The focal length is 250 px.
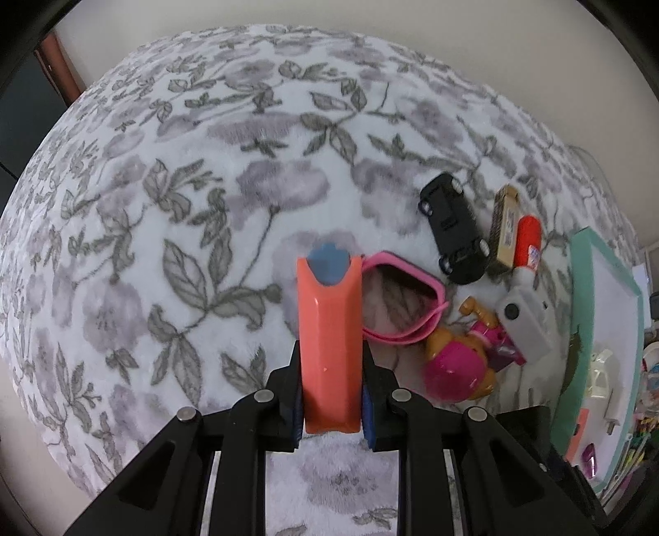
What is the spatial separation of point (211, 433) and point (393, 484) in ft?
0.41

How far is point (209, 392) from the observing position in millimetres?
129

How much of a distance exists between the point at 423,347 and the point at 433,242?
70mm

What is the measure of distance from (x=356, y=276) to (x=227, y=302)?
0.09 meters

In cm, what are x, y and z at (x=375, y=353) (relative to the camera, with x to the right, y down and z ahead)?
(2.7, 4.0, 14.0)

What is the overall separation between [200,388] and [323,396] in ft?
0.29

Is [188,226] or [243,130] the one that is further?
[243,130]

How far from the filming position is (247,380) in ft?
0.43

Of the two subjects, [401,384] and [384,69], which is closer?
[401,384]

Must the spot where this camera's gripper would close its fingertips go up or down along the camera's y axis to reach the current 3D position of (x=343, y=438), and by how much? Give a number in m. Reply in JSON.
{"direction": "down", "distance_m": 0.055}

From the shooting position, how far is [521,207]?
17.6cm

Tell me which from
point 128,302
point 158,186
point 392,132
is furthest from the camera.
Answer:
point 392,132

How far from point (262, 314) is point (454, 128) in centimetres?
24.0

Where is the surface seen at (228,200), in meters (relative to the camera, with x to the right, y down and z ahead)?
(-0.069, -0.057, 0.158)

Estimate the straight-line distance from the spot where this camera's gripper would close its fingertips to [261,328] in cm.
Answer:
4.0

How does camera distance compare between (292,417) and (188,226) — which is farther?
(188,226)

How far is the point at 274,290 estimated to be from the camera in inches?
5.75

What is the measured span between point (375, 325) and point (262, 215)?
0.325 feet

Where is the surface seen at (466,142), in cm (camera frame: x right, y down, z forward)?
(13.2, -13.5, 18.8)

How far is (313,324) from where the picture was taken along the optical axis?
8.7 centimetres

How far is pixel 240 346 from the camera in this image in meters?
0.14

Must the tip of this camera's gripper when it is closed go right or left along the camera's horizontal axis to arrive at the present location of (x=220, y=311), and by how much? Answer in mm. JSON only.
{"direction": "left", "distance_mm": 64}

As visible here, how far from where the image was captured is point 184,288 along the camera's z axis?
14.2 centimetres

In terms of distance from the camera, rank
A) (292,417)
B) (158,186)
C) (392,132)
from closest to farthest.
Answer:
(292,417), (158,186), (392,132)

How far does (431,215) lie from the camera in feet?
0.52

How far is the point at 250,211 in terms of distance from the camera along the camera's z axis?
15.7 cm

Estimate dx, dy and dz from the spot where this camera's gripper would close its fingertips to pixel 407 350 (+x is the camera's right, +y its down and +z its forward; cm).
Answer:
(4.7, 0.5, 1.1)
